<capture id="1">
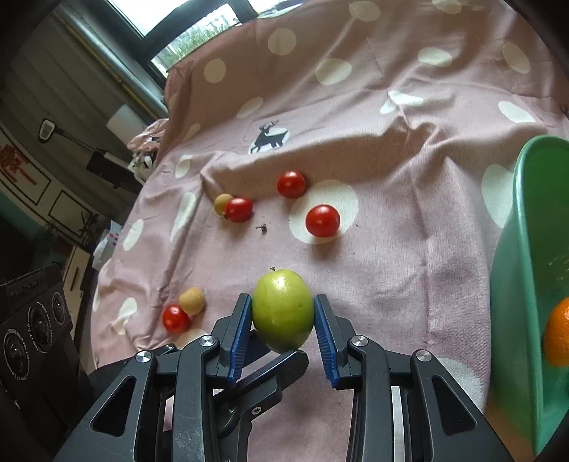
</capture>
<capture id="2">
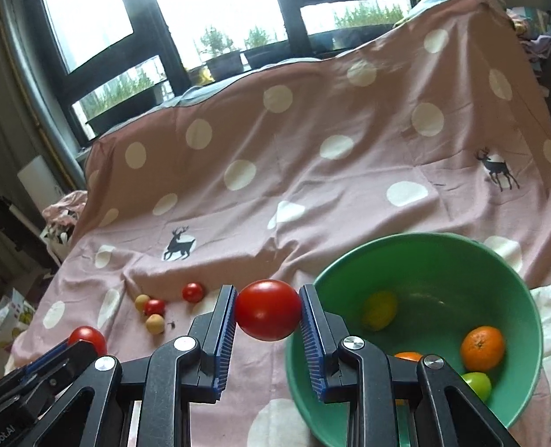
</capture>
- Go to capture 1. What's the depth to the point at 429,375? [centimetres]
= 5.3
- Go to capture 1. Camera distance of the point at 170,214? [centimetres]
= 32.2
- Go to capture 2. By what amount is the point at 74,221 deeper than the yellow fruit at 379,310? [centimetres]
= 42.3
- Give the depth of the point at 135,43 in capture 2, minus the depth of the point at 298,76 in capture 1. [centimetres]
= 57.3
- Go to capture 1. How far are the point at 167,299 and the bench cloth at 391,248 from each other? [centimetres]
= 22.2
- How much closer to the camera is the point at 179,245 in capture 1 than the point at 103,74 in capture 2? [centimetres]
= 74.6
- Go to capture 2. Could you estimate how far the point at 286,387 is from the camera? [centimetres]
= 20.4
